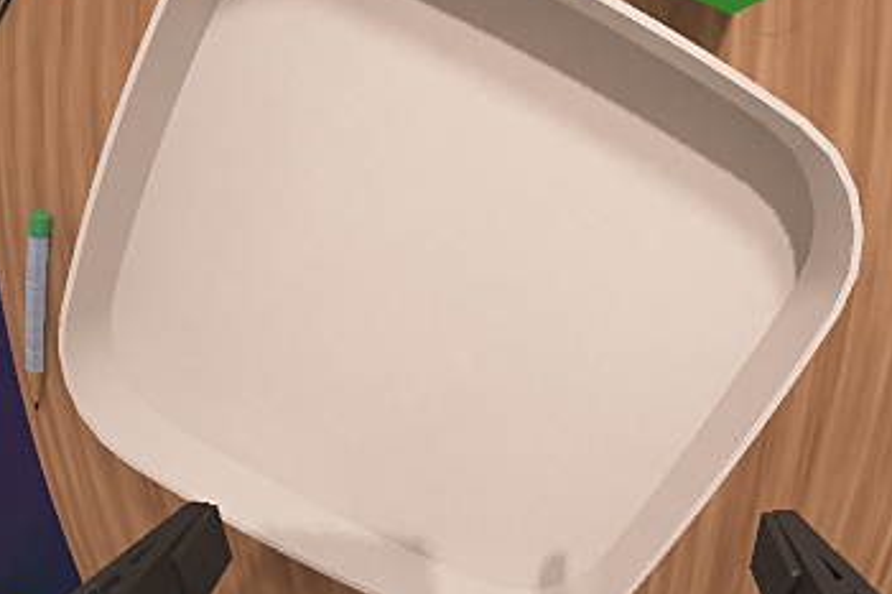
1. Verify: TCP axis passes within 1.7 centimeters of the tray located at column 442, row 261. Answer yes or no.
No
2. By how much, and which way, is the pencil located at column 36, row 299 off to the side of the gripper (cm)? No need to be exact. Count right as positive.
-20
3. The gripper should point straight at the surface at column 457, row 579. How far must it move in each in-plane direction (cm)? No need to be exact. Count right and down as positive.
[-2, +11]
4. How far is the surface at column 457, row 579 beyond where the jaws currently end, along the gripper axis (cm)? No need to be exact.
12
